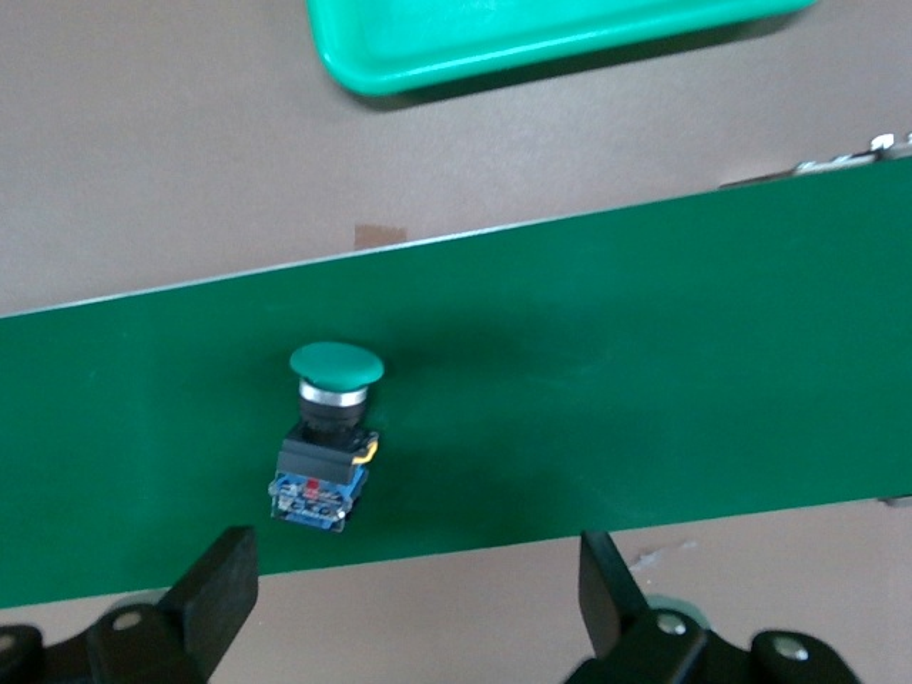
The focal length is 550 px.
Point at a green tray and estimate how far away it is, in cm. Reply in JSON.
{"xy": [378, 46], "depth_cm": 28.5}
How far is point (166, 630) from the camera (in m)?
0.106
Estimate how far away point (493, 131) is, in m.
0.292
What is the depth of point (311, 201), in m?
0.305
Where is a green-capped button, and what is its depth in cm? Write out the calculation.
Location: (334, 366)
Opposite edges: (291, 366), (382, 366)
Span in the image = 382 - 291 = 91 px
Physical span ≈ 4.0 cm
Distance = focal length * physical span / span in the image = 550 * 4.0 / 91 = 24.2 cm
